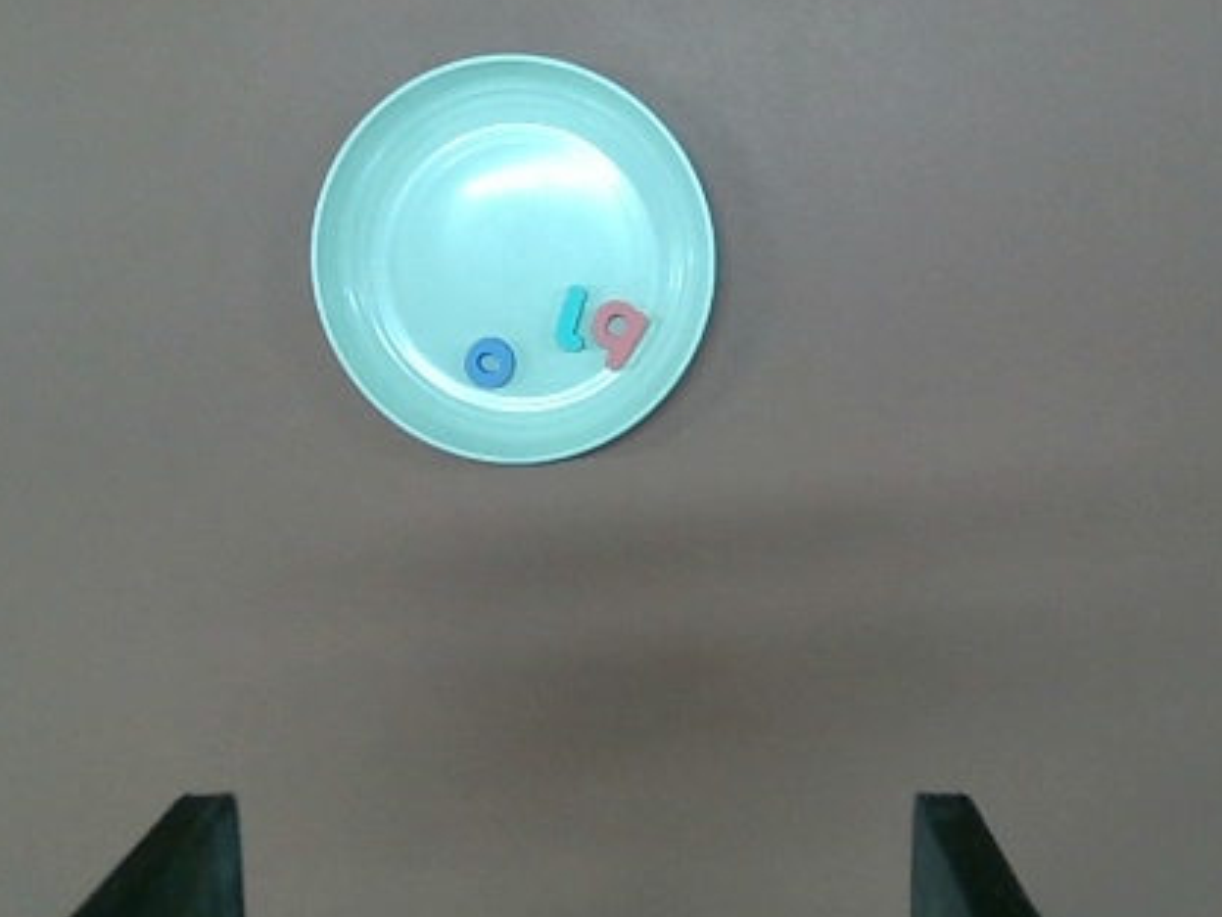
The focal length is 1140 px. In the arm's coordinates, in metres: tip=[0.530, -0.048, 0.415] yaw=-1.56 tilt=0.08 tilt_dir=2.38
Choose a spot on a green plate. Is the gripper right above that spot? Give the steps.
Green plate: pixel (509, 236)
Spot straight below the gripper: (677, 392)
Offset right in the image ~ -0.082 m
Offset up in the image ~ 0.081 m
Image right, in the arm's axes = (cos(yaw), sin(yaw)) = (cos(-1.56), sin(-1.56)) = (0.011, -1.000)
Image up, in the arm's axes = (-sin(yaw), cos(yaw)) = (1.000, 0.011)
Move = offset right * image right + offset up * image up = -0.082 * (0.011, -1.000) + 0.081 * (1.000, 0.011) = (0.080, 0.083) m
New position = tip + move = (0.530, -0.048) + (0.080, 0.083) = (0.610, 0.035) m
Distance to move = sqrt(0.080**2 + 0.083**2) = 0.115 m
Lined up (within 0.02 m)? 0.115 >= 0.02, so no
